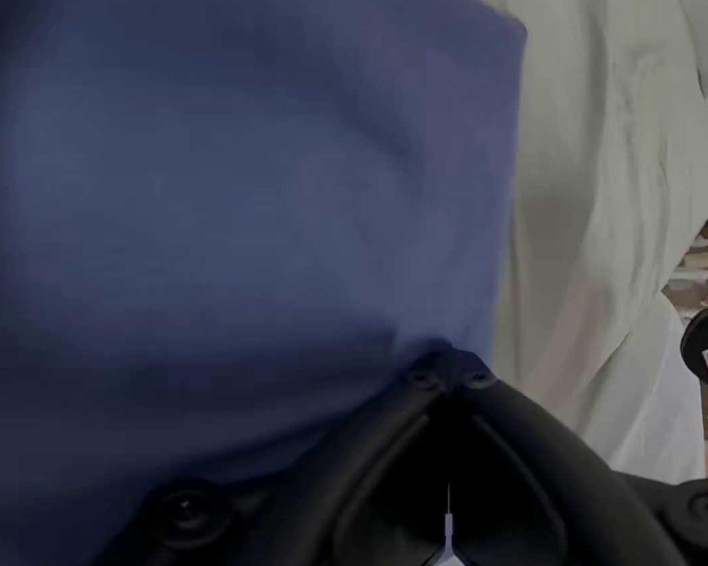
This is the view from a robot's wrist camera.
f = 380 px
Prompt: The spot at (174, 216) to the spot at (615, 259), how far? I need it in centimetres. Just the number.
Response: 21.7

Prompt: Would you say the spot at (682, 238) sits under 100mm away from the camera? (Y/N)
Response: N

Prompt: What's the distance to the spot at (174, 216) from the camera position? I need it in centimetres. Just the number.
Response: 8.6

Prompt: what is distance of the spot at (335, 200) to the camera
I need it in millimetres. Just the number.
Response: 107

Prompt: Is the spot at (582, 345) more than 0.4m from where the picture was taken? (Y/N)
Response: N

